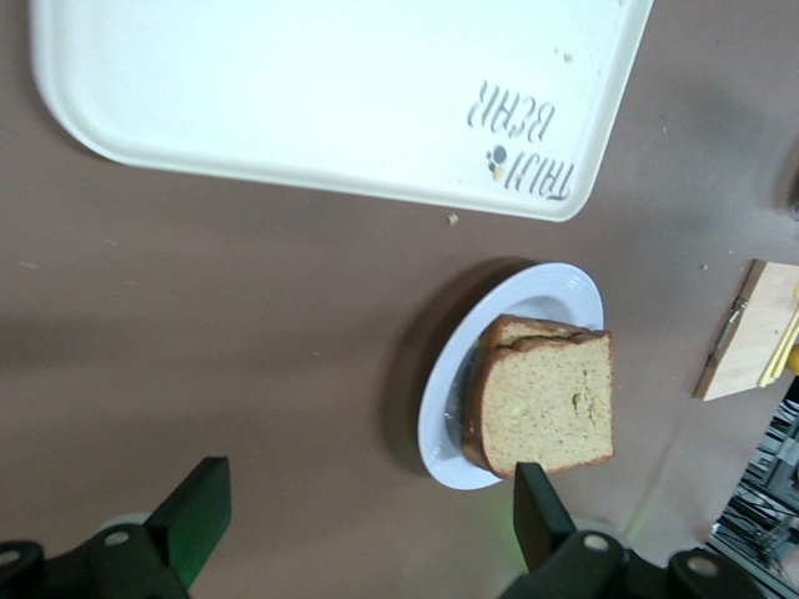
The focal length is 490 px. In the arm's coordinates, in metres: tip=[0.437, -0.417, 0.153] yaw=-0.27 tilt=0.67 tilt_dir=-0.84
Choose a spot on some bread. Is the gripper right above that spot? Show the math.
Bread: pixel (539, 406)
Spot straight below the gripper: (233, 318)
Offset right in the image ≈ 0.206 m
Offset up in the image ≈ -0.112 m
Image right, in the arm's axes = (cos(yaw), sin(yaw)) = (cos(-0.27), sin(-0.27)) = (0.964, -0.267)
Image up, in the arm's axes = (-sin(yaw), cos(yaw)) = (0.267, 0.964)
Move = offset right * image right + offset up * image up = 0.206 * (0.964, -0.267) + (-0.112) * (0.267, 0.964) = (0.169, -0.163) m
Goal = tip + move = (0.437, -0.417) + (0.169, -0.163) = (0.606, -0.580) m
Length of the move = sqrt(0.169^2 + (-0.163)^2) = 0.235 m
Lined up (within 0.02 m)? 0.235 >= 0.02, so no
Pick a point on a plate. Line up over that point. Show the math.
Plate: pixel (553, 292)
Spot straight below the gripper: (233, 318)
Offset right in the image ≈ 0.252 m
Offset up in the image ≈ -0.037 m (measured in the arm's xy plane; from this camera angle, the point appears above the landing spot)
Image right, in the arm's axes = (cos(yaw), sin(yaw)) = (cos(-0.27), sin(-0.27)) = (0.964, -0.267)
Image up, in the arm's axes = (-sin(yaw), cos(yaw)) = (0.267, 0.964)
Move = offset right * image right + offset up * image up = 0.252 * (0.964, -0.267) + (-0.037) * (0.267, 0.964) = (0.233, -0.103) m
Goal = tip + move = (0.437, -0.417) + (0.233, -0.103) = (0.670, -0.520) m
Length of the move = sqrt(0.233^2 + (-0.103)^2) = 0.255 m
Already lined up (within 0.02 m)? 0.255 >= 0.02, so no
